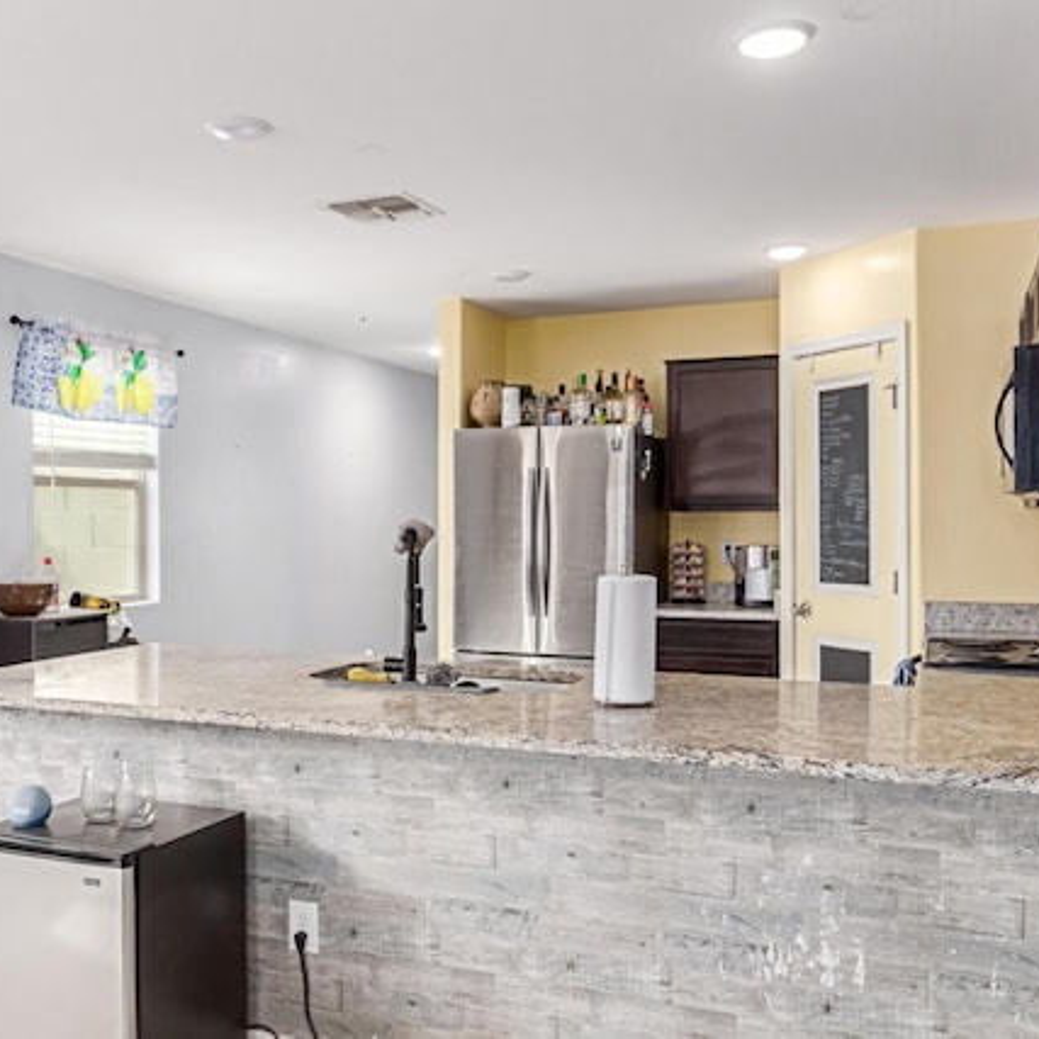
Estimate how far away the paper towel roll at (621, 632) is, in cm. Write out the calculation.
Endpoints: (626, 574), (624, 707)
Real size ≈ 28.1 cm
Size in the image = √((626 − 624)² + (707 − 574)²) = 133 px
Focal length ≈ 1160 px
Distance = focal length × real size ÷ size in the image = 1160 × 28.1 ÷ 133 = 245.1 cm
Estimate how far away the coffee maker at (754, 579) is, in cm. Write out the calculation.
Endpoints: (751, 544), (751, 607)
Real size ≈ 31.9 cm
Size in the image = 607 − 544 = 63 px
Distance = focal length × real size ÷ size in the image = 1160 × 31.9 ÷ 63 = 587.4 cm
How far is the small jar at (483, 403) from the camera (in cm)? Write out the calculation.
Endpoints: (485, 381), (485, 427)
Real size ≈ 24.2 cm
Size in the image = 427 − 381 = 46 px
Distance = focal length × real size ÷ size in the image = 1160 × 24.2 ÷ 46 = 610.3 cm
